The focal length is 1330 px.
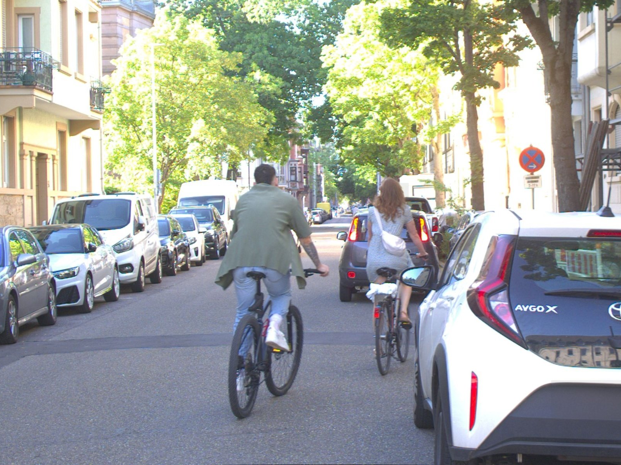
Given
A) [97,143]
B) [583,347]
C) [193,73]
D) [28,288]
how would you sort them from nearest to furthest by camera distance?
[583,347] < [28,288] < [97,143] < [193,73]

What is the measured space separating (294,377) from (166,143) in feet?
159

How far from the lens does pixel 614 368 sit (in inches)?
244

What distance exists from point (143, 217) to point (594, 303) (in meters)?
20.7

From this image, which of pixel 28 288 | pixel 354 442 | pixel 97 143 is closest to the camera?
pixel 354 442

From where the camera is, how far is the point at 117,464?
8186 millimetres

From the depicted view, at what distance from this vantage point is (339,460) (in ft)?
26.4

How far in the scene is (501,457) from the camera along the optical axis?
20.4 feet

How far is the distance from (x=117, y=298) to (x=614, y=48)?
1204 cm

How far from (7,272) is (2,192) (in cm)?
1619

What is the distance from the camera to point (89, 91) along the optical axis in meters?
37.6

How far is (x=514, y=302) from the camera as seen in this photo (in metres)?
6.41

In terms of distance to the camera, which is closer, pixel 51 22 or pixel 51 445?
pixel 51 445

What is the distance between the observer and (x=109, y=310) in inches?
839

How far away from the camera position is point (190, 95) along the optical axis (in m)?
62.9

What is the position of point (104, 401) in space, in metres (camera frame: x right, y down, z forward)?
(-1.67, 1.36, 10.79)

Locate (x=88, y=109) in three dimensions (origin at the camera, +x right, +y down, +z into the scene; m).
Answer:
(-6.29, -3.47, 37.64)

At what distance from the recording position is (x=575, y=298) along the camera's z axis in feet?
20.5

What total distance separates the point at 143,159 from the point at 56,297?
49.7m

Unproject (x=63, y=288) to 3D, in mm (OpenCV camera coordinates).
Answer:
(-3567, 803, 19270)

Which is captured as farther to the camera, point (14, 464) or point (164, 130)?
point (164, 130)

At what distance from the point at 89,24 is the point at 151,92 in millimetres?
25090

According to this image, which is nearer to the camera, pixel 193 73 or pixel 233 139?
pixel 233 139
